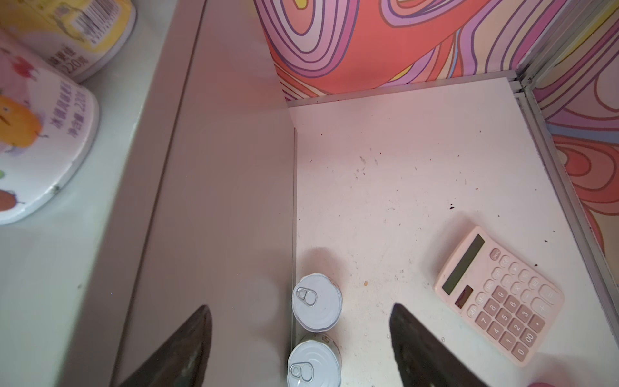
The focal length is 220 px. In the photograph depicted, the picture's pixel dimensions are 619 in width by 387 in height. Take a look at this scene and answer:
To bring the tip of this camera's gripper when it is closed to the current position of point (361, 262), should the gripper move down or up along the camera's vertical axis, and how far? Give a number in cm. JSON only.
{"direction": "down", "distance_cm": 6.4}

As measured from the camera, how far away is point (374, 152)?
0.454m

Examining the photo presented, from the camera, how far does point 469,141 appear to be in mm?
419

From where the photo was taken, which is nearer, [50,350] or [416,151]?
[50,350]

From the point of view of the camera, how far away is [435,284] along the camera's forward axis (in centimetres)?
31.5

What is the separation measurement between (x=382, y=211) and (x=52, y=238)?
1.355 feet

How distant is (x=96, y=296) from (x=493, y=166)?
1.772 ft

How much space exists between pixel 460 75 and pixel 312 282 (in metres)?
0.542

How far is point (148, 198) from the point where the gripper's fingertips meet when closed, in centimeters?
8.5

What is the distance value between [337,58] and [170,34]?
42.7 centimetres

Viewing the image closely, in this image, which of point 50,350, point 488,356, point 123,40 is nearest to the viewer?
point 50,350

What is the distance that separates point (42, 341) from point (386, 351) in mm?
389

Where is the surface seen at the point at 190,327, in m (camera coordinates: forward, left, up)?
(0.079, 0.039, -0.046)

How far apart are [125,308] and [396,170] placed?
44.3cm

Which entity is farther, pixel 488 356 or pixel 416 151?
pixel 416 151

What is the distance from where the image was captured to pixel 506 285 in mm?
313

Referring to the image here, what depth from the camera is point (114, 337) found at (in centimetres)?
8.4

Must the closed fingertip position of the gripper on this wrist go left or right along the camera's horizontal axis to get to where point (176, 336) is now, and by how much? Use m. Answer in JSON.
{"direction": "left", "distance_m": 0.041}

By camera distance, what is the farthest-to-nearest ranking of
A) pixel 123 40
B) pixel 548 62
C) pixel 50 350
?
pixel 548 62, pixel 123 40, pixel 50 350

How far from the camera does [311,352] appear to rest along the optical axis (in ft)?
0.993

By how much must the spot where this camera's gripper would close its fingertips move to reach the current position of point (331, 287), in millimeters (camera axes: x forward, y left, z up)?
(232, -53, -82)

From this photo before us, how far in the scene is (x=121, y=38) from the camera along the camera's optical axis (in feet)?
0.414

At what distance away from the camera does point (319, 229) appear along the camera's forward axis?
1.384 feet

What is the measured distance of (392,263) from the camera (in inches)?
14.73

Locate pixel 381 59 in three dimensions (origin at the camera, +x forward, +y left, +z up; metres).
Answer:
(0.470, -0.185, 0.272)

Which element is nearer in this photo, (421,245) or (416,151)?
(421,245)

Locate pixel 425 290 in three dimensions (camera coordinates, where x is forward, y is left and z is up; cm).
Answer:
(35.1, -20.8, -14.7)
